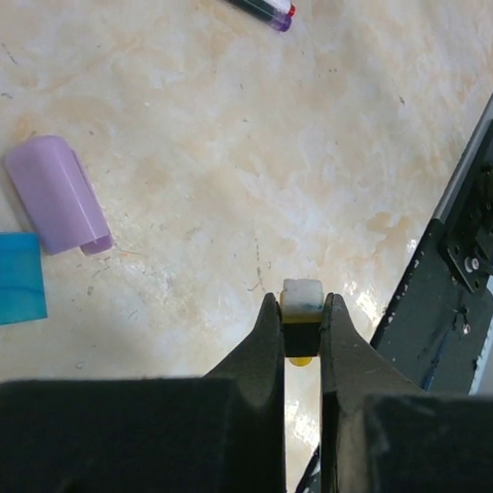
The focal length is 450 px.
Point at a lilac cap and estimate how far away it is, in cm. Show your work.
Location: (42, 163)
Edge pixels: (28, 213), (89, 184)
Span in pixels = √((89 - 28)² + (213 - 184)²) = 68 px
Actual span ≈ 2.3 cm
Distance = focal length × actual span / span in pixels = 450 × 2.3 / 68 = 15.2 cm
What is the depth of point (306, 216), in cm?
26.2
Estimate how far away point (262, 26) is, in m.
0.253
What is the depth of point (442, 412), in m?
0.033
